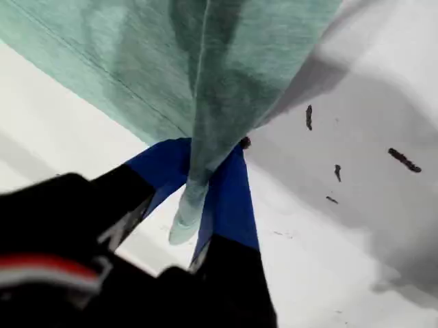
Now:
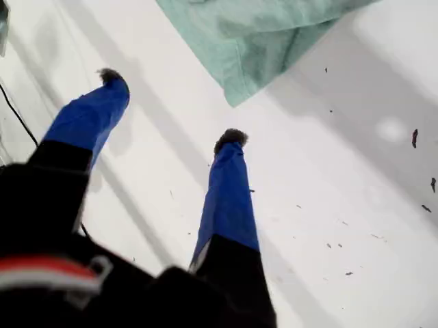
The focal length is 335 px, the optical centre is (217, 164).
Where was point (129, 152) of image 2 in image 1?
out of view
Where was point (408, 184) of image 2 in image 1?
[288, 174]
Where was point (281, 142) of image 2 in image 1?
[128, 140]
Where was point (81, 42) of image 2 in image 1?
out of view
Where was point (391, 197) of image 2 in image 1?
[273, 189]
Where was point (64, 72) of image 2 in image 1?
out of view
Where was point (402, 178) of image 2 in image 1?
[280, 167]
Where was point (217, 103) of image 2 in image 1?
[26, 100]
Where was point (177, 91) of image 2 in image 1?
out of view
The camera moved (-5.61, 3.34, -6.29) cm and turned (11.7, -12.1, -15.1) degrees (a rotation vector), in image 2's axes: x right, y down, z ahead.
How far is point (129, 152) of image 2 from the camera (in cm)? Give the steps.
Match in image 1: out of view, so can't triangulate
Depth by eye ≈ 37.6 cm
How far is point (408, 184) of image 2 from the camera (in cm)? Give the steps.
Match in image 1: (288, 174)
Lens distortion: small
Without the rotation = (288, 174) rotated by (-11.7, 12.1, 15.1) degrees = (355, 277)
Shift in y = 277 − 184 = 93 px
Pixels from centre = 277 − 164 = 113 px
Depth = (focal length × move down − pixels from centre × move ahead) / shift = (335 × 3.34 − 113 × (-6.29)) / 93 = (1118.9 − (-710.77)) / 93 = 1829.67 / 93 = 19.7 cm
